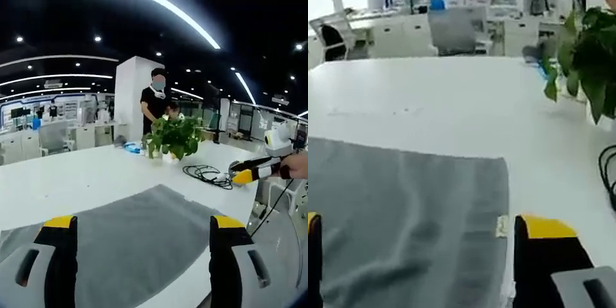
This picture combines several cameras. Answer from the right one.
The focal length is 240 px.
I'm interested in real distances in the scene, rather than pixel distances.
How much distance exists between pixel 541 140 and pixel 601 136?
16.7 cm

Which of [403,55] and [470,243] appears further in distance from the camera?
[403,55]

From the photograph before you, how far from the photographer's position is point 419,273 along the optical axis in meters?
0.288

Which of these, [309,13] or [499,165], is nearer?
[499,165]

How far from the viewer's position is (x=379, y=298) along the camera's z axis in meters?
0.253

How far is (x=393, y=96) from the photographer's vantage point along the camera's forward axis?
731 millimetres

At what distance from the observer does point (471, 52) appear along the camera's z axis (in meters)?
2.400

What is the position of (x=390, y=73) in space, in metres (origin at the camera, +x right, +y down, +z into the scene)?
(-0.288, -0.328, 0.931)

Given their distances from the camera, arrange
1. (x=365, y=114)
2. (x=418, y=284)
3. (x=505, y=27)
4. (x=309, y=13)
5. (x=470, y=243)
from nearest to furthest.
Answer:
(x=418, y=284), (x=470, y=243), (x=365, y=114), (x=505, y=27), (x=309, y=13)

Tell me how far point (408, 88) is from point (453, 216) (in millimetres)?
549

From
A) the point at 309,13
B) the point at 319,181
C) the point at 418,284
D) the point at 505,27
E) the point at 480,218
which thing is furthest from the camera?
the point at 309,13

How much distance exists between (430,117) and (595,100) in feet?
1.311

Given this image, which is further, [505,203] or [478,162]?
[478,162]

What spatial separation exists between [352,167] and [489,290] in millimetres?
342

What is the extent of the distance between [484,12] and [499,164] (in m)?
2.459

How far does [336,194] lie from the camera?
15.27 inches

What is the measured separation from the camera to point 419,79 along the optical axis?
0.856 m

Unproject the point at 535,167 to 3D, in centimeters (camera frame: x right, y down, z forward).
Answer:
(14.2, 2.9, 45.8)

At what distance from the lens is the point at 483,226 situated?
1.160 ft

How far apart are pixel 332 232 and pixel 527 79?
76.4 cm

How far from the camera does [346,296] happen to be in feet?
0.809

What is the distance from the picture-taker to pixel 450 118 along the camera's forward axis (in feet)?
2.006

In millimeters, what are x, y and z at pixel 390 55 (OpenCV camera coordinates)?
(-870, -1233, 2779)
